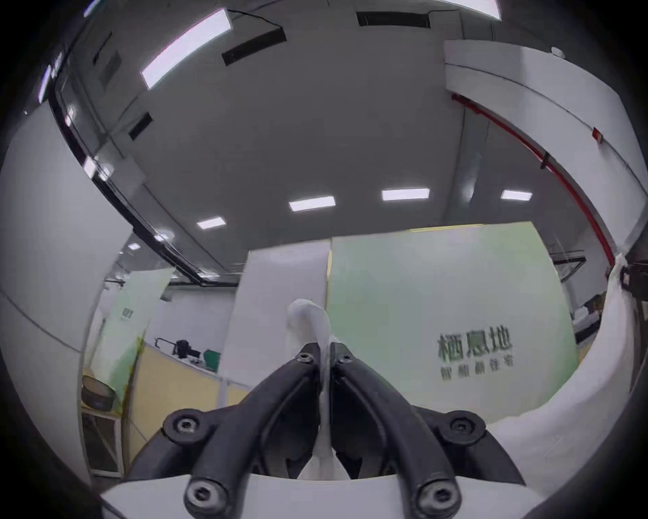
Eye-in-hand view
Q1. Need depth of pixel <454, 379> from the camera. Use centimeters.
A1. About 45.3 centimeters

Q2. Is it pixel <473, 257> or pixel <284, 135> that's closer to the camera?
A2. Pixel <473, 257>

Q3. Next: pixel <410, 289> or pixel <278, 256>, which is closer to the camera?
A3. Pixel <410, 289>

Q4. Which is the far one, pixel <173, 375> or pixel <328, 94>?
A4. Pixel <328, 94>

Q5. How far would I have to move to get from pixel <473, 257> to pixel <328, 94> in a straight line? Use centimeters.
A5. About 338.6 centimeters

